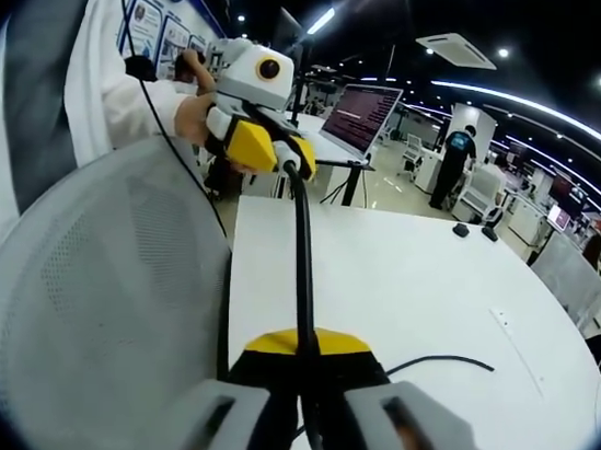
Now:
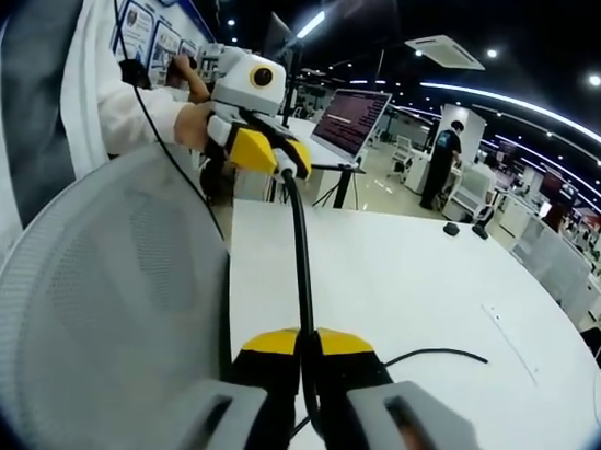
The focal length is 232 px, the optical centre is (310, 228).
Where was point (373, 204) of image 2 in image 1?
[382, 202]
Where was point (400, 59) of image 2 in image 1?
[411, 57]
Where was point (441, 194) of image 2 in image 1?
[451, 194]
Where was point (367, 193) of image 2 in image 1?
[376, 191]
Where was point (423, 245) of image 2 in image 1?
[432, 246]
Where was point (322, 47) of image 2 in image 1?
[332, 43]
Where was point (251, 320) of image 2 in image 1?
[253, 319]
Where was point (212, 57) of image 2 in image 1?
[222, 52]
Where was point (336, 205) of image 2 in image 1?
[345, 202]
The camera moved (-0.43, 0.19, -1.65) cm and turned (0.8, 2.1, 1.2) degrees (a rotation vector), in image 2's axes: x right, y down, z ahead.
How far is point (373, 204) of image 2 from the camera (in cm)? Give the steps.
In image 1: (382, 202)
Lens distortion: small
Corrected for the turn = (382, 202) rotated by (-0.8, -2.1, -1.2) degrees = (372, 204)
Shift in x = 372 - 373 = -1 px, too small to triangulate
Estimated depth ≈ 292.7 cm
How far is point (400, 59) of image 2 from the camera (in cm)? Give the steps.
In image 1: (411, 57)
Lens distortion: too large to triangulate
Estimated depth ≈ 348.9 cm
